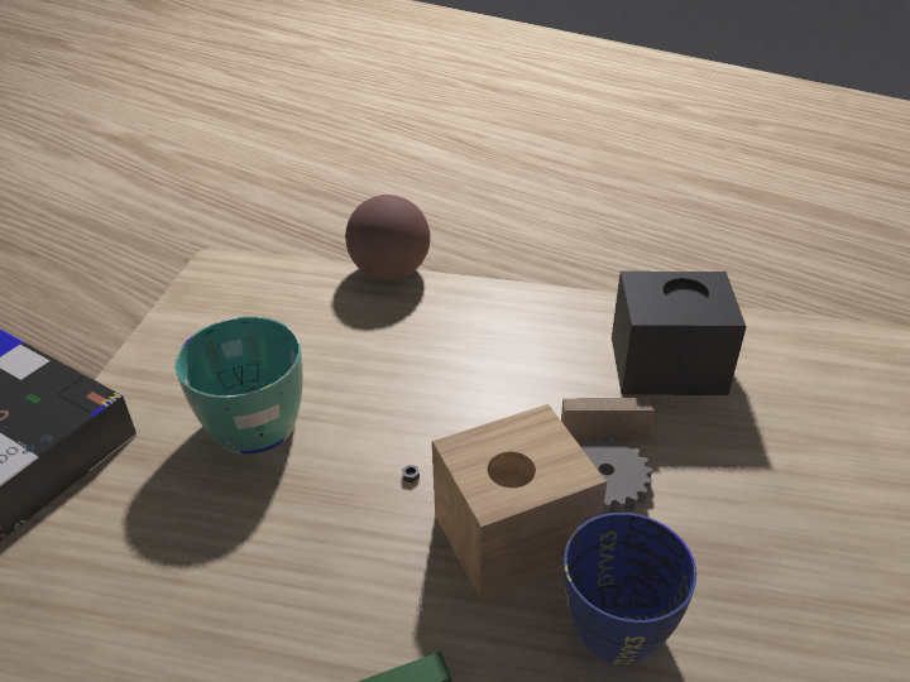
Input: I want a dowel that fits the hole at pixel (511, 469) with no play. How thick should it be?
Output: 0.025 meters
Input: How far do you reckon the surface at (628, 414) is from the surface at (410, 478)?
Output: 0.141 meters
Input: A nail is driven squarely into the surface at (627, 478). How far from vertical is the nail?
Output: 0°
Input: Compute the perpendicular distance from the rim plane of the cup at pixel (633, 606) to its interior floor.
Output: 0.048 meters
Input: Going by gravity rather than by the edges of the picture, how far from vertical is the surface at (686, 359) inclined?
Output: 0°
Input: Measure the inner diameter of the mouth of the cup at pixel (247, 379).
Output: 0.073 meters
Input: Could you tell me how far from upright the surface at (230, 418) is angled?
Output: 6°
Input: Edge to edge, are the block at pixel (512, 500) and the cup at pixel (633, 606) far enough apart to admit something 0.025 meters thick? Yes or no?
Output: No
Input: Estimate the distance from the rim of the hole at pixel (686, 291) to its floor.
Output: 0.006 meters
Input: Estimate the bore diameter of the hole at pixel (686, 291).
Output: 0.030 meters
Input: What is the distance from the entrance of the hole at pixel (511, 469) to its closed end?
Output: 0.015 meters
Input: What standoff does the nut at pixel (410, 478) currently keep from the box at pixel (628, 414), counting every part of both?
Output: 0.095 meters
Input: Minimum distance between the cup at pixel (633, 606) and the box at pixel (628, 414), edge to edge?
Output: 0.106 meters
